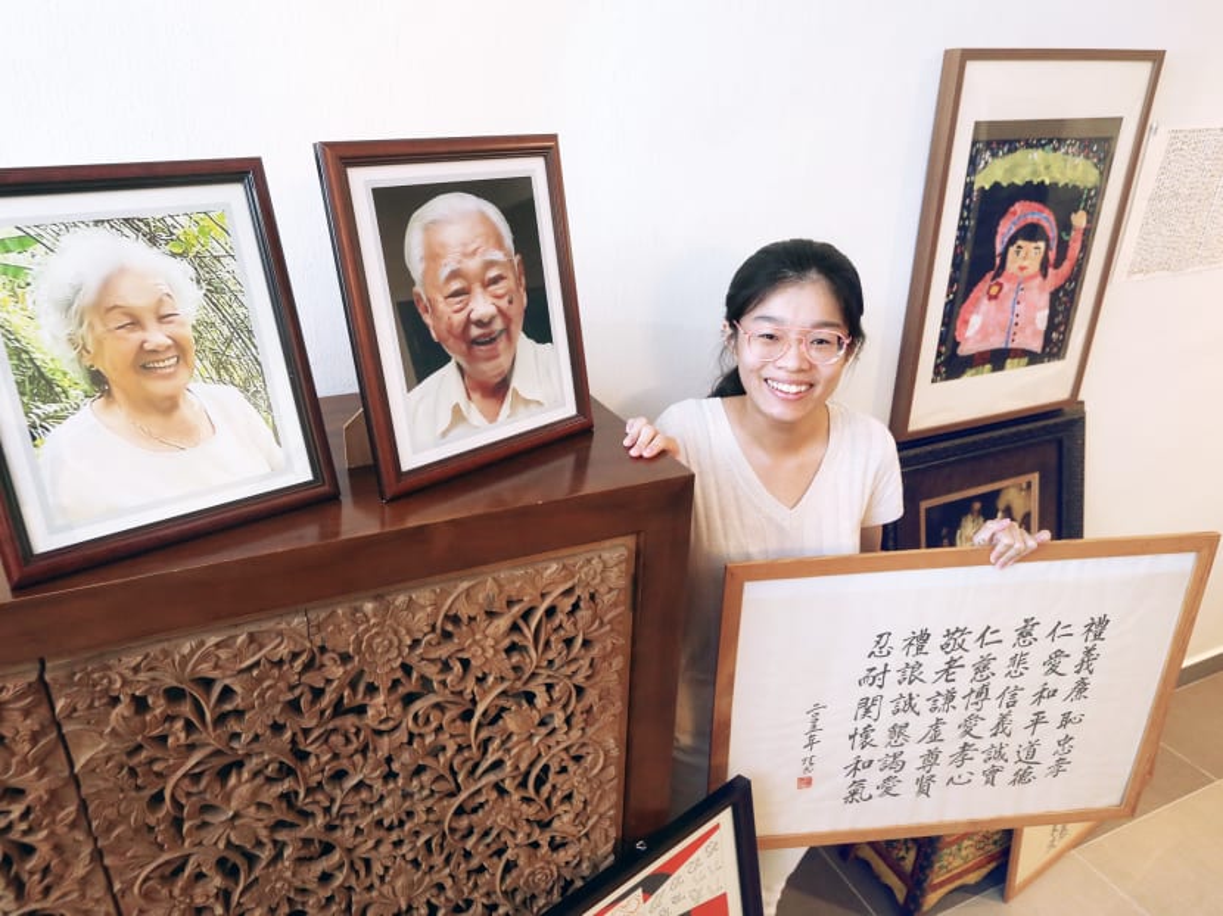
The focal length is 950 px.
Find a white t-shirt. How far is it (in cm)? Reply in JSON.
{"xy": [762, 536], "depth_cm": 116.0}
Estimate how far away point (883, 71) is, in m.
1.213
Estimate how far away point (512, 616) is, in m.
0.869
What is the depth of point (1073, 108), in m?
1.343
